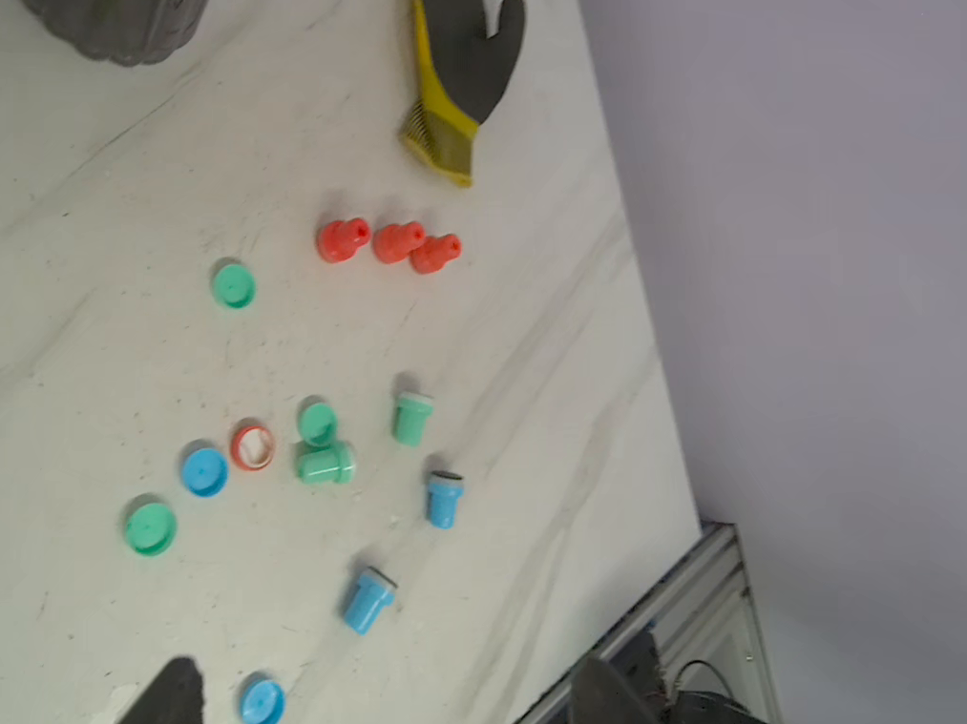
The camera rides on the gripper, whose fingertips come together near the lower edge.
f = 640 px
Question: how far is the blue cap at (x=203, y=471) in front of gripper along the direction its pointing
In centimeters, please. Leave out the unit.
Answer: 23.8

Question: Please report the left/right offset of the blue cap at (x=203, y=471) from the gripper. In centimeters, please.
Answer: left 11.2

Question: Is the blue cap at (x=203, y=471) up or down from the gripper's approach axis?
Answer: down

